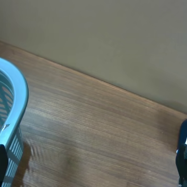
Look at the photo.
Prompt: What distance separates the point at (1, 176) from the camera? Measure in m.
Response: About 0.090 meters.

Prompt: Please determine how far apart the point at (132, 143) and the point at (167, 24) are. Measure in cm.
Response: About 33.7 centimeters.

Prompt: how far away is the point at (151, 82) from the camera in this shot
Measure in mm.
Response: About 540 millimeters.

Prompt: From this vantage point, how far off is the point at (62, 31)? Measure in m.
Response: About 0.496 meters.

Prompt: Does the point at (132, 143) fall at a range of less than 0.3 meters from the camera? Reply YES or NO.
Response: NO.

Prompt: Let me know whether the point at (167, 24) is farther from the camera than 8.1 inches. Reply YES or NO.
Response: YES.

